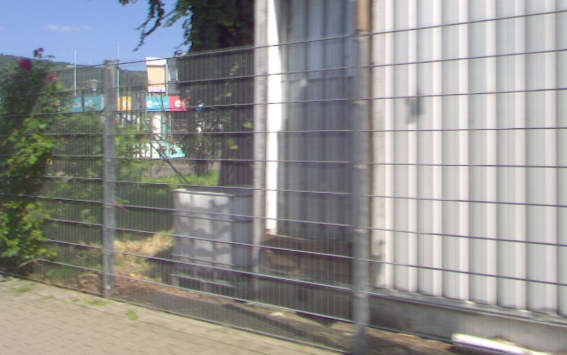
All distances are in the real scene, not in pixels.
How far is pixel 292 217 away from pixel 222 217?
0.61 meters

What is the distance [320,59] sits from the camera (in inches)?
172

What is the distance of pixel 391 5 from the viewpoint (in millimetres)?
3873

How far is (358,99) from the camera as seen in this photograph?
3470mm

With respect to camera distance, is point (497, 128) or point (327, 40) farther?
point (327, 40)

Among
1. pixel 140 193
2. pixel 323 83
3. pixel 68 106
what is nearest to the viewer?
pixel 323 83

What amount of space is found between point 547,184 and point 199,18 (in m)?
4.98

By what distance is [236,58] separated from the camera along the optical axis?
724 cm

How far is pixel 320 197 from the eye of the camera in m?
4.40

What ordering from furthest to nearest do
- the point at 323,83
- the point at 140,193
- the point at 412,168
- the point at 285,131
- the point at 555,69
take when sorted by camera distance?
the point at 140,193
the point at 285,131
the point at 323,83
the point at 412,168
the point at 555,69

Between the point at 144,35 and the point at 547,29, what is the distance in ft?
18.3

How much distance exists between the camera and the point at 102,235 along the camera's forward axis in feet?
25.1

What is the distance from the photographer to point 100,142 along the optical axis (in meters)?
5.66

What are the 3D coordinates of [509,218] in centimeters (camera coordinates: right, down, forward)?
(147, 25, 345)

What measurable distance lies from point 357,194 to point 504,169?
1.03m

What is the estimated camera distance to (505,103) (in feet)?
11.2

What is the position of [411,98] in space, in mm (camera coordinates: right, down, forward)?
(907, -531, 3708)

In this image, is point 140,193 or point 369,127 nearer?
point 369,127

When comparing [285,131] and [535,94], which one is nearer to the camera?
[535,94]

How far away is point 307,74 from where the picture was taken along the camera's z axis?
439 cm

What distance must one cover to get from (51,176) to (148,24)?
2.52 m

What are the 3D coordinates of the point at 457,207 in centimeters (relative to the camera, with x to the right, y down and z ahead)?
(119, 20, 363)

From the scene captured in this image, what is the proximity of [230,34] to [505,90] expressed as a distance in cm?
468
